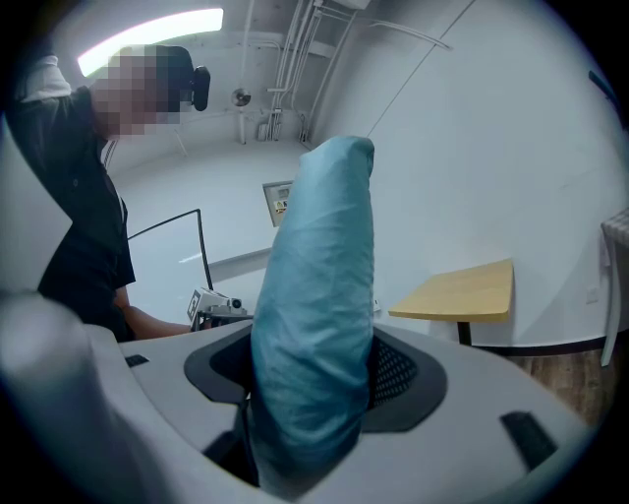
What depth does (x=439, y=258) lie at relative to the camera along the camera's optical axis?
949 millimetres

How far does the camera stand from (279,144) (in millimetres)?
1806

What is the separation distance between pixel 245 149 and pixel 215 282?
1.67 metres

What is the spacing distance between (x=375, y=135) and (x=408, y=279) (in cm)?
139.1

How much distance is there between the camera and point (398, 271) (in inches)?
53.75

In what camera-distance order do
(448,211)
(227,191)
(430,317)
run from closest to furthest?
(430,317)
(448,211)
(227,191)

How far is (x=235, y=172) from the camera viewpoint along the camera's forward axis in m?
1.51

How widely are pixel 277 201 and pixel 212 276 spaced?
40.85 inches

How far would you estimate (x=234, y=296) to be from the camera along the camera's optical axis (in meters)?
1.27

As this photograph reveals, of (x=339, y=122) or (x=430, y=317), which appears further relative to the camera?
(x=339, y=122)

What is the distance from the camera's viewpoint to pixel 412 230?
44.29 inches

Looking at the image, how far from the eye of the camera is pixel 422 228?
40.94 inches

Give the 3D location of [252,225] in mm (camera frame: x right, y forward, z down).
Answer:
(-626, 1412, -236)

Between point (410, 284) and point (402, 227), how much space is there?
55.1 centimetres

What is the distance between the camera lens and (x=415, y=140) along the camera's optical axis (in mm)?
841

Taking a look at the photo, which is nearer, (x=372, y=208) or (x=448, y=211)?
(x=448, y=211)

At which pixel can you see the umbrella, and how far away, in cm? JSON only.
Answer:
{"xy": [317, 314], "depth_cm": 5.9}

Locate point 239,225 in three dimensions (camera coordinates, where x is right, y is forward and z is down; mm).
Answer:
(-748, 1375, -234)
